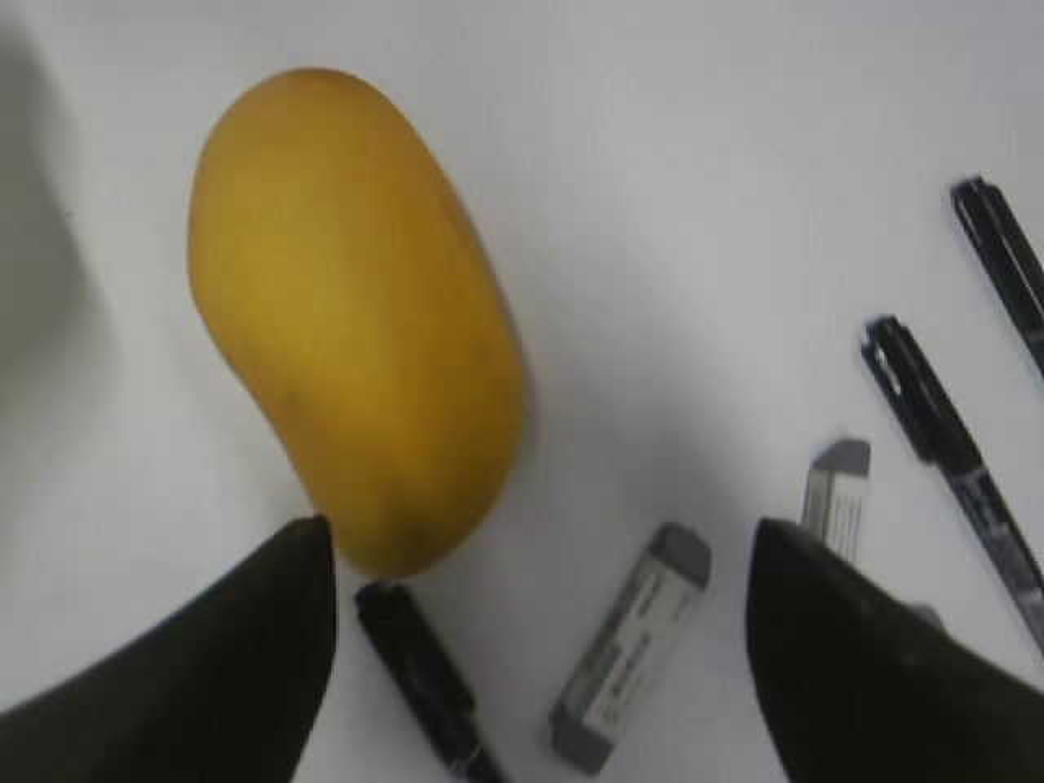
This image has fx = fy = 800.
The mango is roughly 7 cm across.
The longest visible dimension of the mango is 11 cm.
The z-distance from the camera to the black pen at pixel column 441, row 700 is 21 cm.
